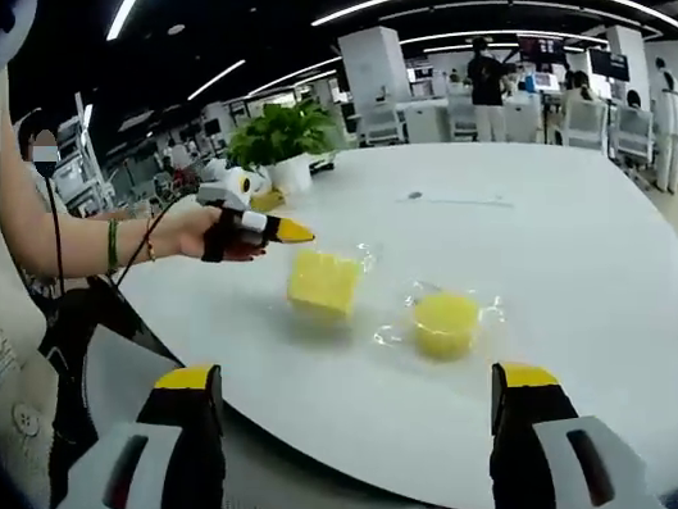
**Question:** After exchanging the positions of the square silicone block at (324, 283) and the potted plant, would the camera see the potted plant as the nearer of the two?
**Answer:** yes

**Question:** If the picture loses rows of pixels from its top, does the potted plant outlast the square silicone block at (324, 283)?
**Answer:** no

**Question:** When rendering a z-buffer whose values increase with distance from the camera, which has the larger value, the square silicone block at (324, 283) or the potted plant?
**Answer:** the potted plant

